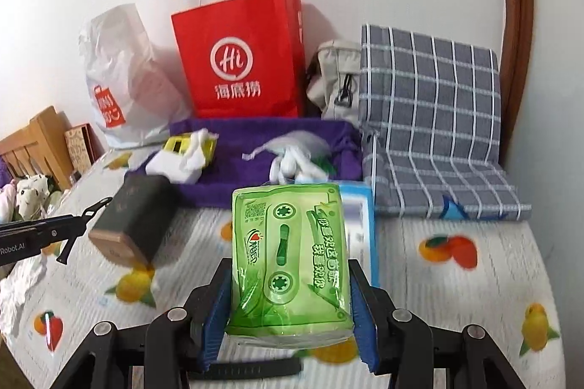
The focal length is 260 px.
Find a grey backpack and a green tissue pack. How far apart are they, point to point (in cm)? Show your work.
Grey backpack: pixel (334, 66), depth: about 42.3 cm
Green tissue pack: pixel (290, 295), depth: about 9.7 cm
Difference across the image: about 28.8 cm
Depth difference = 42.3 - 9.7 = 32.6 cm
Distance = sqrt(difference across the image^2 + depth difference^2) = sqrt(28.8^2 + 32.6^2) = 43.5 cm
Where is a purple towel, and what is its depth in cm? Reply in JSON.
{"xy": [229, 173], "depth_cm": 41.1}
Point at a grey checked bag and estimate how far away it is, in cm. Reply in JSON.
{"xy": [428, 93], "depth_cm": 34.9}
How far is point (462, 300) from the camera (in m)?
0.221
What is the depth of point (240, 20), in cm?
37.2
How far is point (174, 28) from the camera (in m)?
0.391
